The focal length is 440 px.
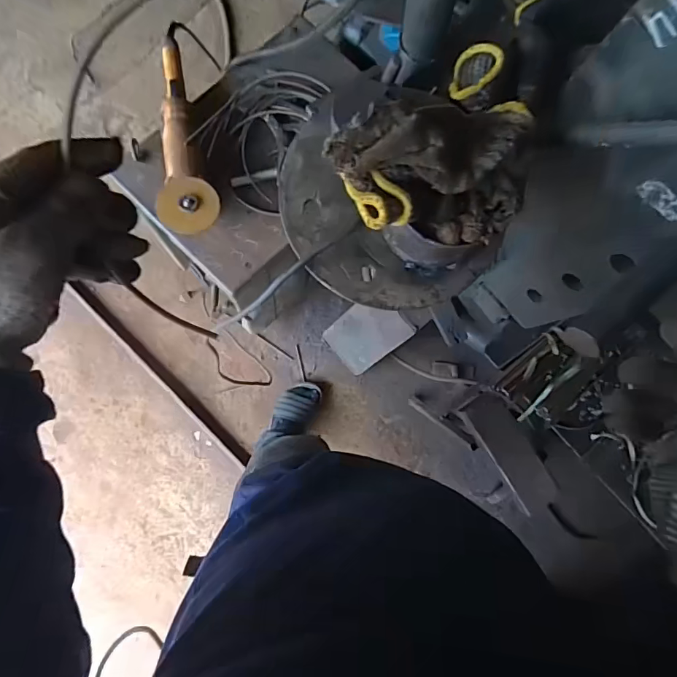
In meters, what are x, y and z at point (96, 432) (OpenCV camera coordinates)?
(-0.677, 0.262, 1.235)

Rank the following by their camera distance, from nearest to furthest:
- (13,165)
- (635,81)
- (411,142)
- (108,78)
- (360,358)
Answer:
(13,165) < (411,142) < (635,81) < (360,358) < (108,78)

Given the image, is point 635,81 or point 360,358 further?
point 360,358

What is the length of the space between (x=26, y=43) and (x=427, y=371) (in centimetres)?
155.5

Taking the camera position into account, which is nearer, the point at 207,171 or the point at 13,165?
the point at 13,165

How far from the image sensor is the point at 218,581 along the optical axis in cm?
34.8

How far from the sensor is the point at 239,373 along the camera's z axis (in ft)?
4.08

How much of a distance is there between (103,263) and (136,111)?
1.29m

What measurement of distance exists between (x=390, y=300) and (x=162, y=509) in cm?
108.3

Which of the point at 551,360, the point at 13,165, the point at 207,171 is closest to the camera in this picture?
the point at 13,165

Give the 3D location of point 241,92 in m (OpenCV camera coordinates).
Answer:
(-0.174, -0.440, 0.790)

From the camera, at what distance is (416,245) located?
1.308ft

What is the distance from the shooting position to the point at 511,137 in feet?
1.24

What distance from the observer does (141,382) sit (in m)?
1.22

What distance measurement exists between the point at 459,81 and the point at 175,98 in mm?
492

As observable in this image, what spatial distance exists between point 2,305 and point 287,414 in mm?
989

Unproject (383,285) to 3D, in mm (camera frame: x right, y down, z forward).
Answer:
(46, -55, 457)

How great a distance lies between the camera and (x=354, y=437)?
126.6cm

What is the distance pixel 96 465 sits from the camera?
123.4cm

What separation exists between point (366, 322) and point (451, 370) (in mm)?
325

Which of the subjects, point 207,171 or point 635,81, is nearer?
point 635,81

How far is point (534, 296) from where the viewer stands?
0.70 metres

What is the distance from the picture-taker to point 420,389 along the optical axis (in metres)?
1.27
